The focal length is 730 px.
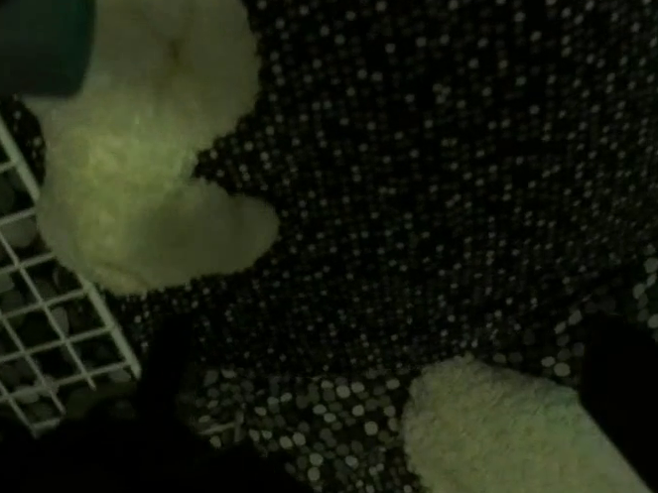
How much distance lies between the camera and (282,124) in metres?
0.351

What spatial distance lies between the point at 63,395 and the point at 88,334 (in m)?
0.052

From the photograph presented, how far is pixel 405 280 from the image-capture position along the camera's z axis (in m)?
0.406

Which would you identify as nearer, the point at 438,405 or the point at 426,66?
the point at 426,66

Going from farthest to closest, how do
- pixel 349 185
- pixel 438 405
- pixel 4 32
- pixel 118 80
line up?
pixel 438 405 → pixel 349 185 → pixel 118 80 → pixel 4 32

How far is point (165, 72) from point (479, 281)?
0.215 metres

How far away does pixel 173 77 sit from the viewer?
0.983ft

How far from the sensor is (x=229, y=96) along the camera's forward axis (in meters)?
0.315

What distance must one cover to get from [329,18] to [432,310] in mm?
182

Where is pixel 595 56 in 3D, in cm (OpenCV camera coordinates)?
(12.0, -8.7, 35.0)

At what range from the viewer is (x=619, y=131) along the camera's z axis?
0.380 m

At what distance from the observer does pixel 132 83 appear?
0.292 metres

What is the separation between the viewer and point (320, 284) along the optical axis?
1.327ft

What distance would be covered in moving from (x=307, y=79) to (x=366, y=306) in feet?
0.457

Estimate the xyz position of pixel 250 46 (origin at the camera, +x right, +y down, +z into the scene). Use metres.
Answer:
(-0.035, -0.088, 0.321)

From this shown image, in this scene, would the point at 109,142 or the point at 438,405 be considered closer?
the point at 109,142

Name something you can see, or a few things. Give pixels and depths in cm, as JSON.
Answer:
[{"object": "bear", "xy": [142, 199], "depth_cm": 32.5}]

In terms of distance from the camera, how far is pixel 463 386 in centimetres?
56.6
